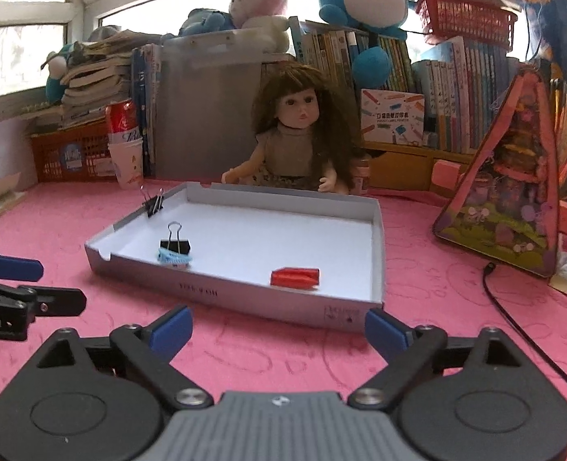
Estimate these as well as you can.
Quick check: how far is the doll at (296, 139) from the grey shallow tray at (243, 298) in millimeters?

302 mm

how much further back is the pink toy house at (517, 180) compared to the grey shallow tray at (243, 298)
[millimeters]

47 mm

Estimate how far point (103, 127) lies from the pink toy house at (517, 180) in the physical scene. [millimeters]

757 mm

